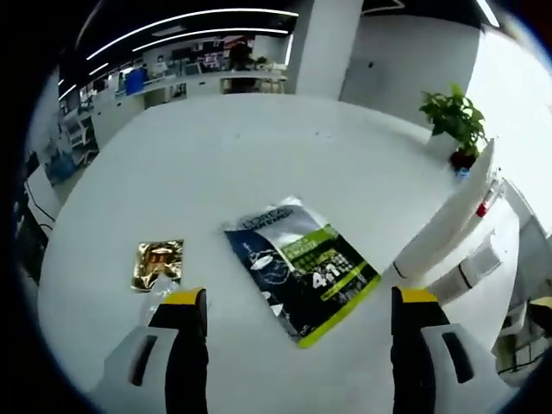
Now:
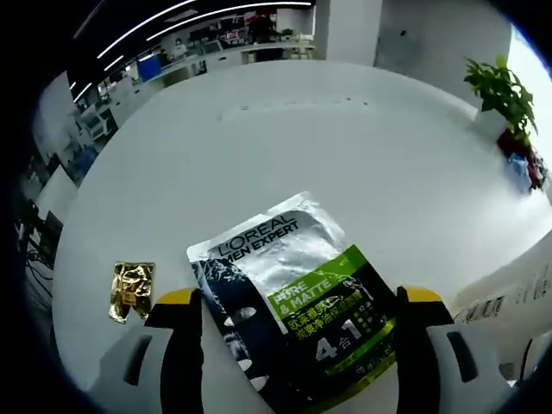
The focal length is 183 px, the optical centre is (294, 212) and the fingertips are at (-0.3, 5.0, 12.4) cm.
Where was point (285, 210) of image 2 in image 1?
[284, 204]
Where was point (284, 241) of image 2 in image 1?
[286, 220]
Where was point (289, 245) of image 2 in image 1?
[289, 222]
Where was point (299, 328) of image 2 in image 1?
[300, 267]
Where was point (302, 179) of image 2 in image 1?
[282, 186]
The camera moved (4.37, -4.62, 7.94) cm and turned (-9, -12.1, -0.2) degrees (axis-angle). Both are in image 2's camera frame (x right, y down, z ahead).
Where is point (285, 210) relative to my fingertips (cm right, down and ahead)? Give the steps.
In image 1: (284, 204)
Lens distortion: small
Without the rotation = (284, 204) rotated by (9, 12.1, 0.2) degrees = (323, 174)
Disparity in x = 323 - 285 = 38 px
Pixels from centre = 323 - 294 = 29 px
Depth = (focal length · move right - pixels from centre · move ahead) / disparity = (183 · 4.37 - 29 · 7.94) / 38 = (799.71 - 230.26) / 38 = 569.45 / 38 = 15.0 cm
Right of the camera = (x - centre x) · depth / focal length = (285 - 294) · 15.0 / 183 = -0.7 cm
Down from the camera = (y - centre y) · depth / focal length = (210 - 212) · 15.0 / 183 = -0.2 cm
From the fingertips = (right, down, depth) - fingertips = (-0.7, -0.2, 15.0) - (-0.3, 5.0, 12.4) = (-0.4, -5.2, 2.6) cm
If I closed now, would that point be between the fingertips? no
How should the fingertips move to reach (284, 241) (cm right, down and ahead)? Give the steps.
In image 1: (286, 220)
Lens distortion: small
Without the rotation = (286, 220) rotated by (9, 12.1, 0.2) degrees = (325, 191)
Disparity in y = 191 - 241 = -50 px
Pixels from centre = 191 - 212 = -21 px
Depth = (focal length · move down - pixels from centre · move ahead) / disparity = (183 · (-4.62) - (-21) · 7.94) / (-50) = (-845.46 - (-166.74)) / (-50) = -678.72 / (-50) = 13.6 cm
Right of the camera = (x - centre x) · depth / focal length = (284 - 294) · 13.6 / 183 = -0.7 cm
Down from the camera = (y - centre y) · depth / focal length = (241 - 212) · 13.6 / 183 = 2.2 cm
From the fingertips = (right, down, depth) - fingertips = (-0.7, 2.2, 13.6) - (-0.3, 5.0, 12.4) = (-0.4, -2.8, 1.2) cm
If I closed now, would that point be between the fingertips? no
